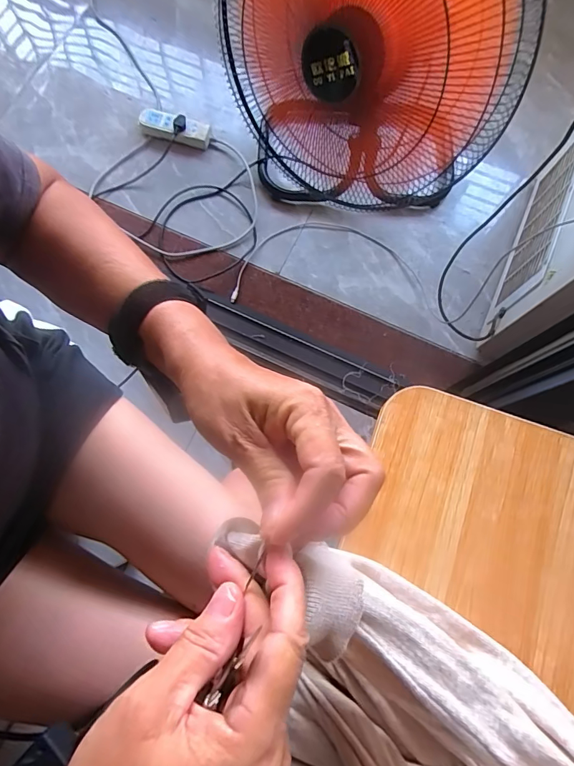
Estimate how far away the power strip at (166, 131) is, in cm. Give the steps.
Opposite edges: (138, 119), (210, 137)
Physical size ≈ 16.8 cm
Apparent size = sqrt((210 - 138)^2 + (137 - 119)^2) = 74 px
Focal length ≈ 430 px
Distance = focal length * physical size / apparent size = 430 * 16.8 / 74 = 97.6 cm
